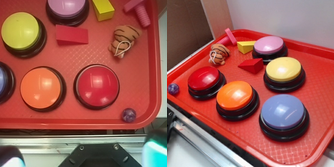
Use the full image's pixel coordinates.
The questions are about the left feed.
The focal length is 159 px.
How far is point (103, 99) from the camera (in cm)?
29.3
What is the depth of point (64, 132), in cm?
31.1
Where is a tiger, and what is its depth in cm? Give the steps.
Location: (123, 39)
Edge pixels: (112, 52), (132, 26)
Size in pixels = sqrt((132 - 112)^2 + (52 - 26)^2) = 33 px
True size: about 5.9 cm
Depth = focal length * true size / size in pixels = 159 * 5.9 / 33 = 28.4 cm
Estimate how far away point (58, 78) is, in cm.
29.3
